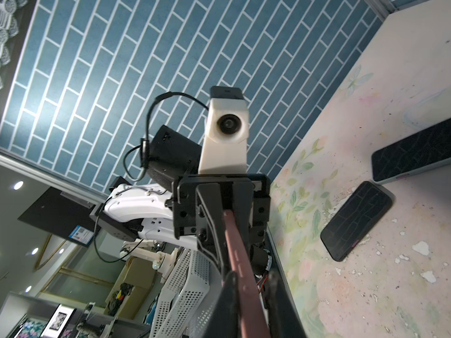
The phone at pixel (368, 203) is to the right of the end effector, true? (Y/N)
Y.

Along the approach direction, how far is the phone at pixel (368, 203) past the fingertips? Tell me briefly.
Around 25.1 cm forward.

